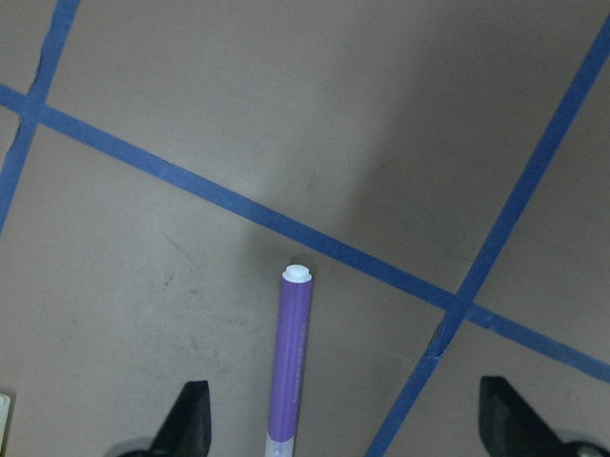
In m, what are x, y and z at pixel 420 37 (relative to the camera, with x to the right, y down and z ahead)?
(0.054, -0.092, 0.211)

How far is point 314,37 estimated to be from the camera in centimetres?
21.2

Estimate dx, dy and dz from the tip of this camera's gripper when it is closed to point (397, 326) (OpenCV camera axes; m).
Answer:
(0.037, -0.005, 0.081)

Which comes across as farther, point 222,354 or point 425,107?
point 222,354

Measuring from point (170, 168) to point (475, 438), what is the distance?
0.227 m

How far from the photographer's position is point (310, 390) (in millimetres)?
251

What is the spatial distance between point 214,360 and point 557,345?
0.189 meters

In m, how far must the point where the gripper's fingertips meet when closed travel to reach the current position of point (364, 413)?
0.106

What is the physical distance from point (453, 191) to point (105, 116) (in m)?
0.180

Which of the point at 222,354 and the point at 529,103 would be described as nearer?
the point at 529,103

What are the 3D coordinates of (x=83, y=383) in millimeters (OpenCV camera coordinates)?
(-128, 88, 252)

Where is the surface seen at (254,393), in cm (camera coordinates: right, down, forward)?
(-3.0, 9.3, 25.1)

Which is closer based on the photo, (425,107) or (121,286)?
(425,107)

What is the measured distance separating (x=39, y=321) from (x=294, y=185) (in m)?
0.161

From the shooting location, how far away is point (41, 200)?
9.10 inches

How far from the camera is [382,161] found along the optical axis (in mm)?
224

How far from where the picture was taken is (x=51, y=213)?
0.763 ft

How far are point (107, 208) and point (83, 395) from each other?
11.1 cm

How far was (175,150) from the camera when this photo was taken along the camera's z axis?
22.5 centimetres

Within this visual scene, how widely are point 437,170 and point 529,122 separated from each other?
50mm

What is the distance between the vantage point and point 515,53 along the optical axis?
212 millimetres

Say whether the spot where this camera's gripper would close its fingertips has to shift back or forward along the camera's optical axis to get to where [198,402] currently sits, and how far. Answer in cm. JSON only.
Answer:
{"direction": "back", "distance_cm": 2.9}

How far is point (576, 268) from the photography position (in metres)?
0.233

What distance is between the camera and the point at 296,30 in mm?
212

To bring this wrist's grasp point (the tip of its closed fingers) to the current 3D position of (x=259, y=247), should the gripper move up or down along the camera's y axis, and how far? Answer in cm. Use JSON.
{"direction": "up", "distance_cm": 4.9}
